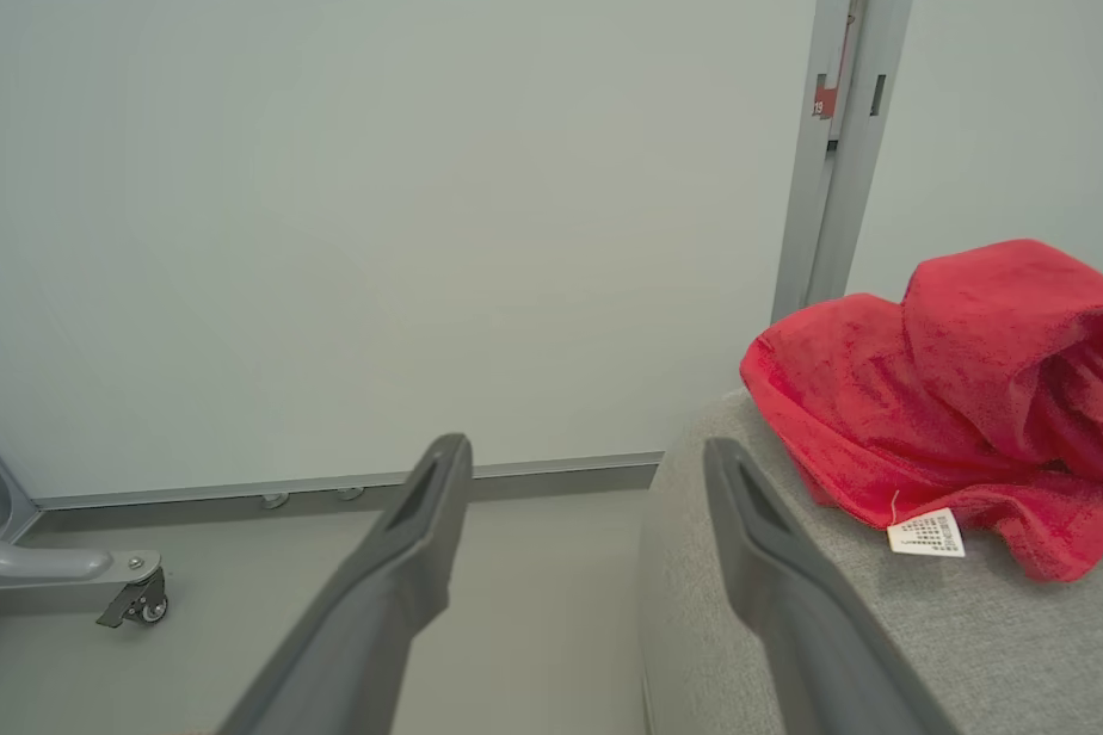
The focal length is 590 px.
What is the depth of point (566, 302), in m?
0.642
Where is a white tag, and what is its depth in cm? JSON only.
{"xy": [925, 536], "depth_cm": 23.0}
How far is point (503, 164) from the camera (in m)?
0.560
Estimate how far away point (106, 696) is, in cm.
59.5
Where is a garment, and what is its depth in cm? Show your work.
Position in the image: (967, 399)
Edge pixels: (960, 255), (1082, 573)
Apparent size = sqrt((1082 - 960)^2 + (573 - 255)^2) = 341 px
Actual size ≈ 13.5 cm
Distance from the camera = focal length * actual size / apparent size = 590 * 13.5 / 341 = 23.4 cm
